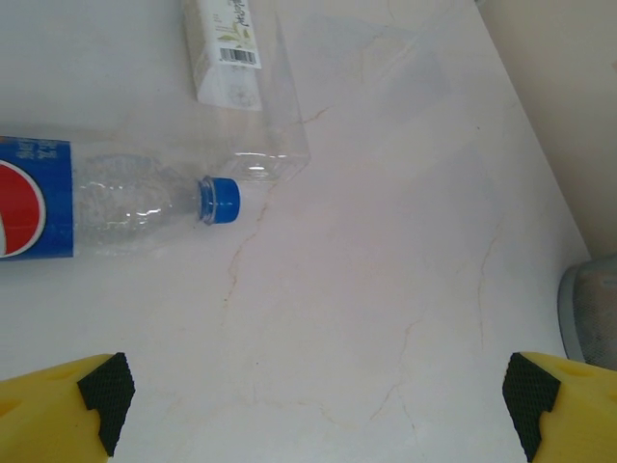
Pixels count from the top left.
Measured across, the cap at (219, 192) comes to 0.024m.
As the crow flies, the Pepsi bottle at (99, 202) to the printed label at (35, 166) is 0.031m.
